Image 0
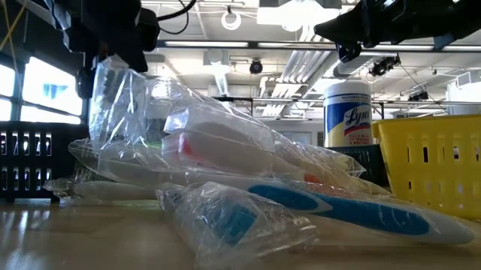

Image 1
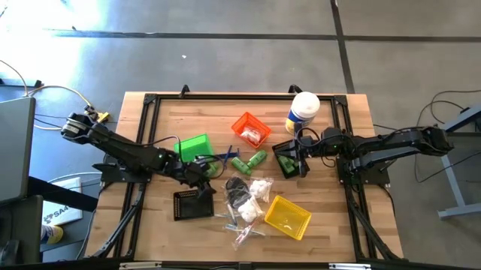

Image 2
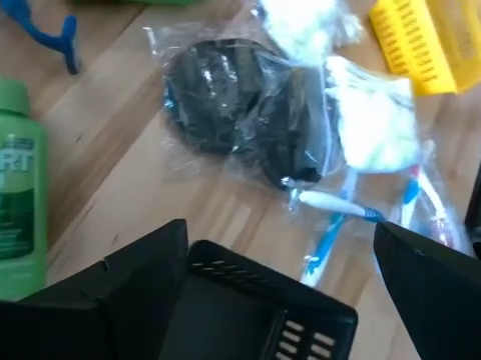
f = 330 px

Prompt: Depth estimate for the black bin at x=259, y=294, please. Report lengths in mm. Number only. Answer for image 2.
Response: 204

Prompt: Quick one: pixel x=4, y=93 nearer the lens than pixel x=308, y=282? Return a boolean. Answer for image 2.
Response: True

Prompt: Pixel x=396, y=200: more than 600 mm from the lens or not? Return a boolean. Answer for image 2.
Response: False

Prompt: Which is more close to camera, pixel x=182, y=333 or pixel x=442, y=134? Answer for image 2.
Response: pixel x=182, y=333

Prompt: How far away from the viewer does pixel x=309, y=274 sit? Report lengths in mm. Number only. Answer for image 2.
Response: 237

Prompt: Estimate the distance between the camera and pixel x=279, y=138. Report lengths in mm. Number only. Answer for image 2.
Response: 218

